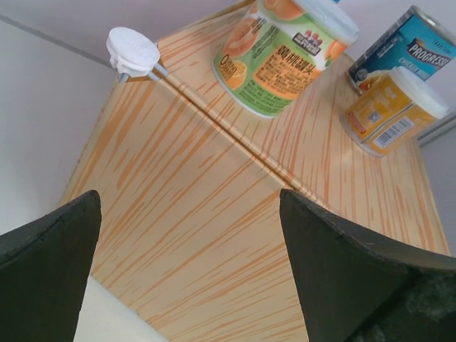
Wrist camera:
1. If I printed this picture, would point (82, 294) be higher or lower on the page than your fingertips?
Lower.
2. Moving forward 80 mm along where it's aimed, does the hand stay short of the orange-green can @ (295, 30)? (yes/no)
Yes.
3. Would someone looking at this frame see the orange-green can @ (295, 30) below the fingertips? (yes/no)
No.
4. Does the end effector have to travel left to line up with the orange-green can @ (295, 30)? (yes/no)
No.
